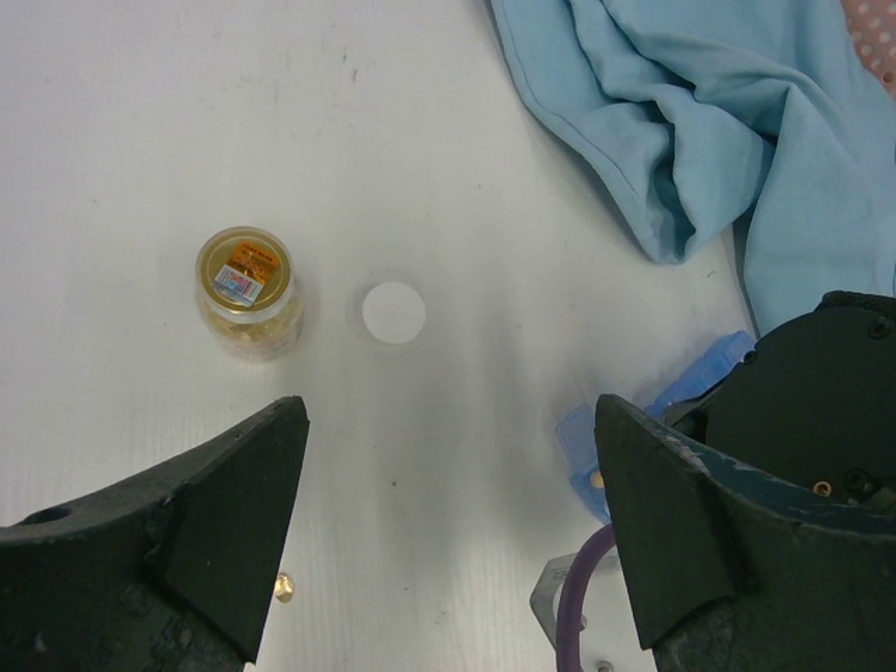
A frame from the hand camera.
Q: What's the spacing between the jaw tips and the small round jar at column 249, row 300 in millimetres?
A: 119 mm
